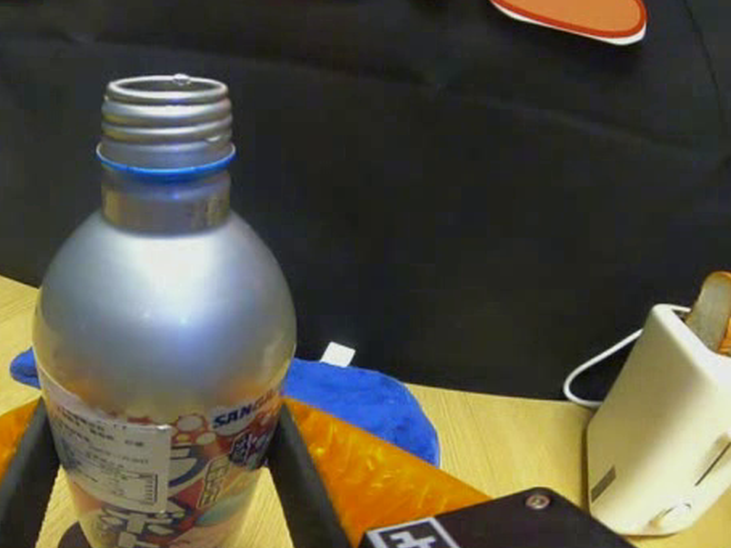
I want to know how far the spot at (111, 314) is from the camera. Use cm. 8.0 cm
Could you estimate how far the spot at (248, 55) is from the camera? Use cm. 37.9 cm
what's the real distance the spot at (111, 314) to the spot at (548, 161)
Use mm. 384 mm
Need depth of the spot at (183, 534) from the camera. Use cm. 11.9 cm
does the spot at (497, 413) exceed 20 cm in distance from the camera Yes
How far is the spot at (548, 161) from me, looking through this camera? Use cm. 39.4 cm
